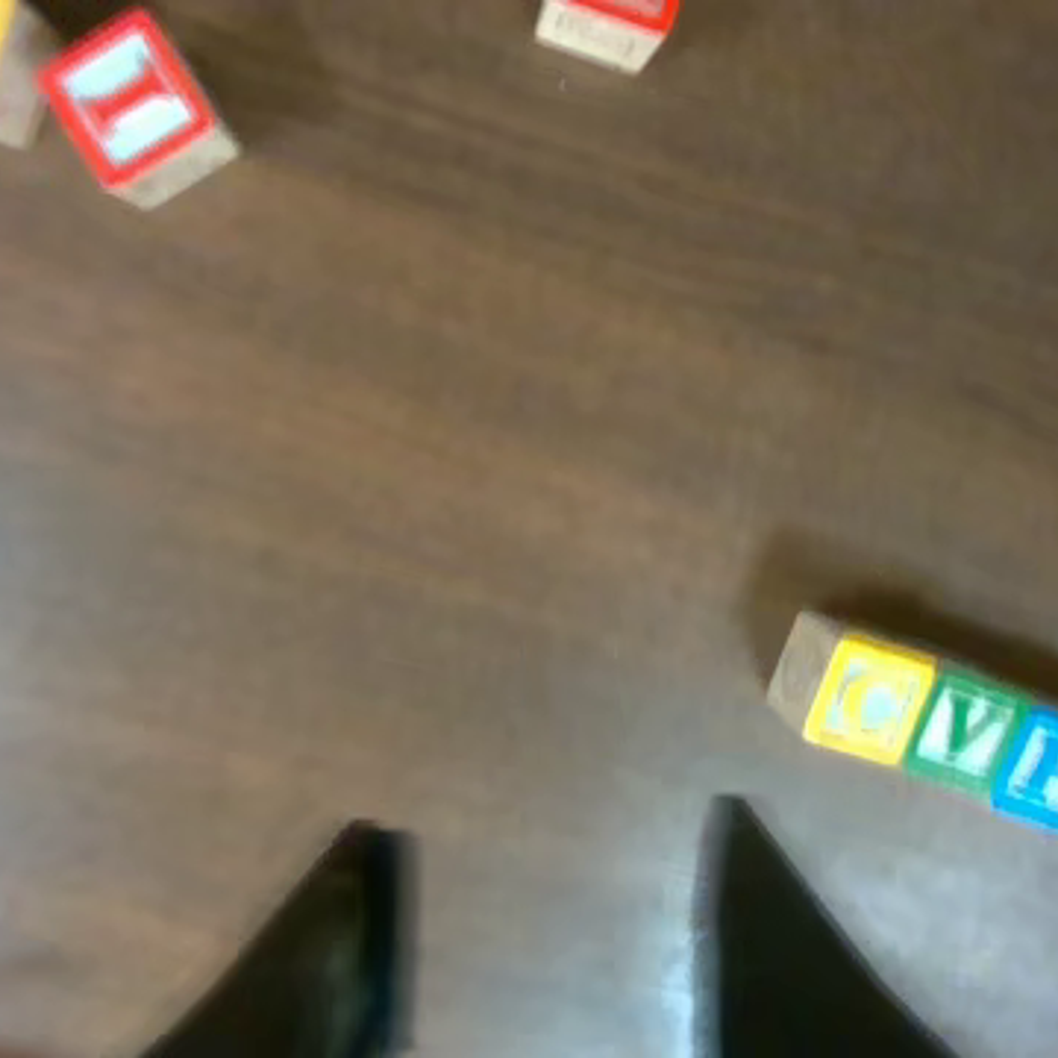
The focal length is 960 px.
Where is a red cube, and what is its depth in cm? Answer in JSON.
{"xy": [142, 104], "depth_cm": 21.6}
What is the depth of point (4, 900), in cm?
27.8
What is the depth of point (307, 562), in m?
0.268
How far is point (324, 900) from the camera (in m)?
0.075
